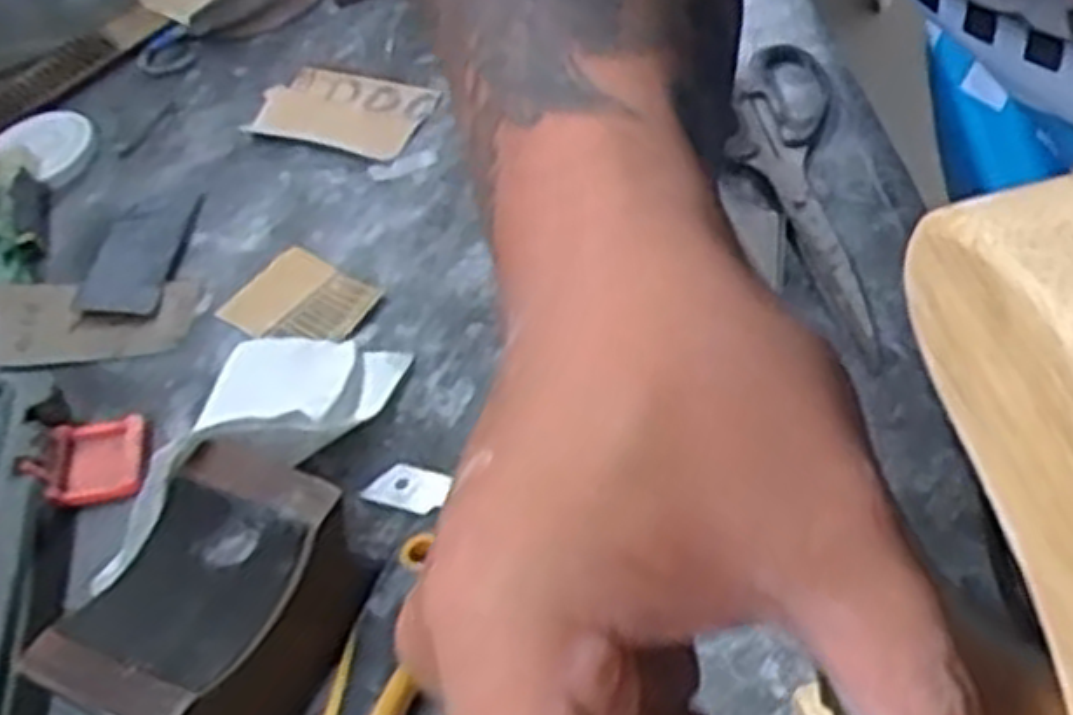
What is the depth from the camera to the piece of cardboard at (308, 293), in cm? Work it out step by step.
Edge pixels: (222, 305), (378, 304)
True size across the line of sight ≈ 7.0 cm
Size in the image = √((378 − 222)² + (305 − 304)²) = 156 px
Focal length ≈ 1240 px
Distance from the camera = focal length × true size ÷ size in the image = 1240 × 7.0 ÷ 156 = 55.6 cm
